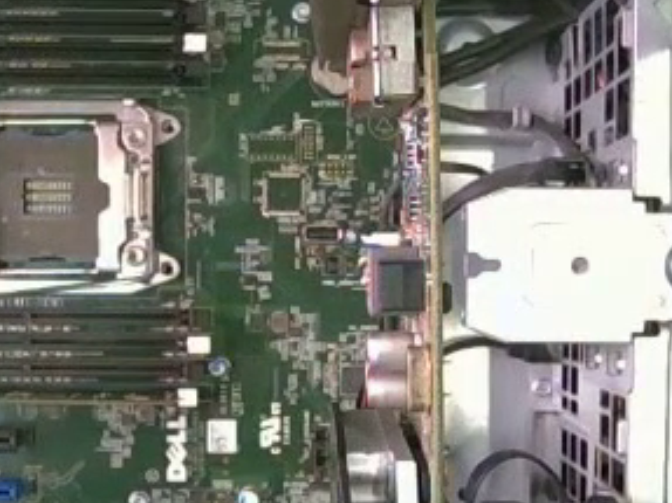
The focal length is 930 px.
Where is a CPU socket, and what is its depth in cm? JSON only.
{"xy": [48, 178], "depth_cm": 36.1}
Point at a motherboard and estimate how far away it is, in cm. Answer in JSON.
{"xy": [22, 335], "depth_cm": 36.2}
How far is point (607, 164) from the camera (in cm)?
31.6
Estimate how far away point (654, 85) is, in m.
0.291
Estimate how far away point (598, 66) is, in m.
0.332
